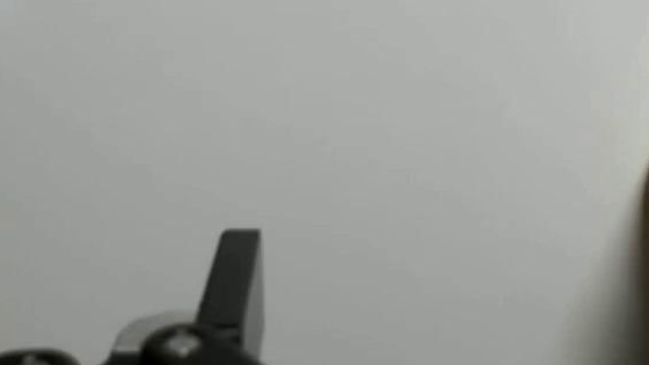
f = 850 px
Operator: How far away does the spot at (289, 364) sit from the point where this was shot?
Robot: about 39.8cm
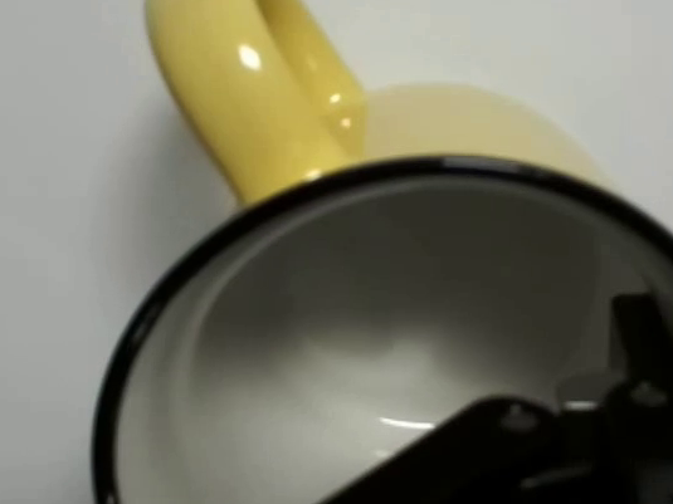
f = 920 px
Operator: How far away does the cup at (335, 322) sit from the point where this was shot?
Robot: about 20.4cm
